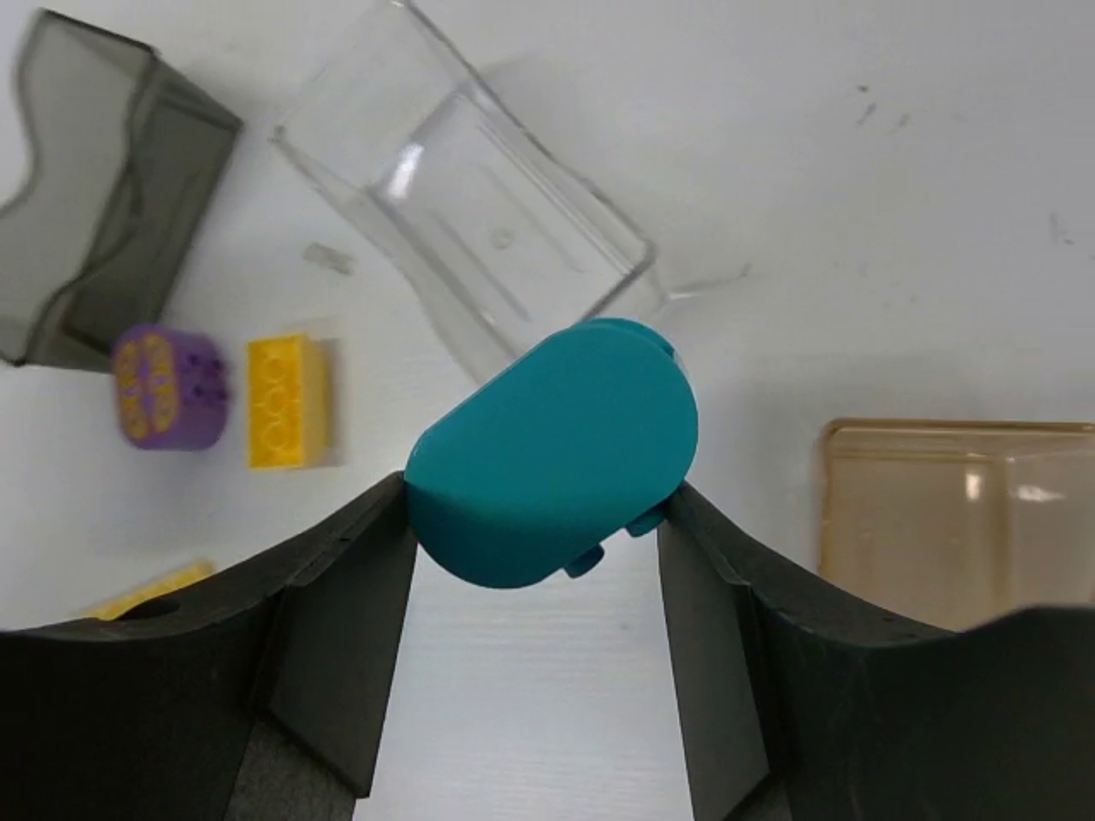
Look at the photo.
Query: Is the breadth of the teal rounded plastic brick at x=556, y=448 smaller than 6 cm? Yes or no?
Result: yes
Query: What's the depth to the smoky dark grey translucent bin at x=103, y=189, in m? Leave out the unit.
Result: 0.379
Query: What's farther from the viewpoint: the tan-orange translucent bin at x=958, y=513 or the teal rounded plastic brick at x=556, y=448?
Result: tan-orange translucent bin
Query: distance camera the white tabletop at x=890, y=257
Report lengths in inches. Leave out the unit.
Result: 10.7
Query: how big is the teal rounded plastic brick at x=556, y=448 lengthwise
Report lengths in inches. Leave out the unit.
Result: 2.4
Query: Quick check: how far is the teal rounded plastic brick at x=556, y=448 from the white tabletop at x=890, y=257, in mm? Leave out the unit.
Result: 207
